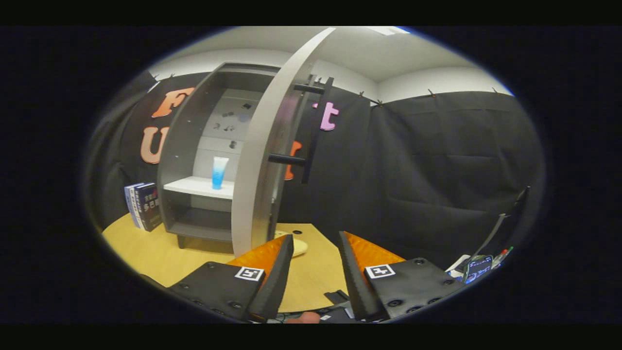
From the viewpoint of this photo, the spot at (396, 249) is 98.8 cm away.
In the real scene, the spot at (344, 221) and the spot at (214, 242) are separated by 103.5 cm, point to point.
Going straight from the spot at (371, 183) to the spot at (396, 249) covers 65.9 cm.
In this image, the depth of the spot at (231, 249) is roughly 52.3 cm.
In camera coordinates, the spot at (214, 242) has a depth of 52.8 cm.
Relative to the camera, the spot at (182, 230) sits at a depth of 46.4 cm.
The depth of the spot at (371, 183) is 126.8 cm.
